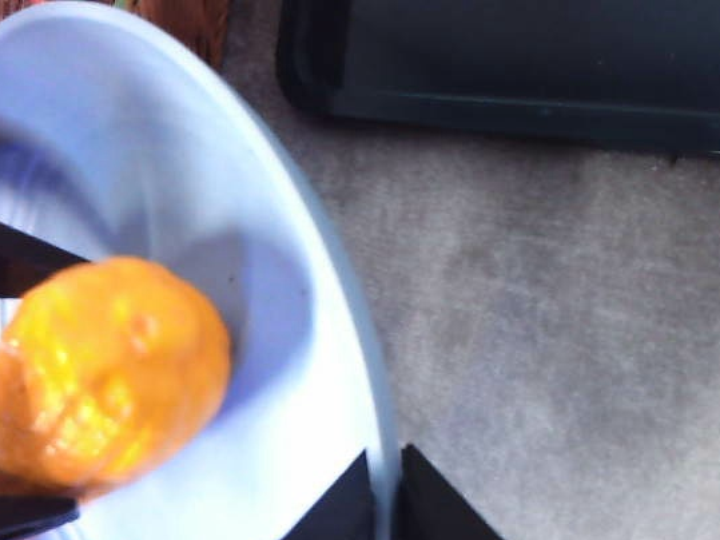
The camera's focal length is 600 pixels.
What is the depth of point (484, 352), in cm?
20.7
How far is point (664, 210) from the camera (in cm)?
17.1
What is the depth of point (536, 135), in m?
0.186
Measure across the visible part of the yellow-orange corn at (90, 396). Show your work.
Real size ≈ 5.3 cm
Edges: (87, 500), (94, 264)
Size in pixels = √((94 − 87)² + (500 − 264)²) = 236 px
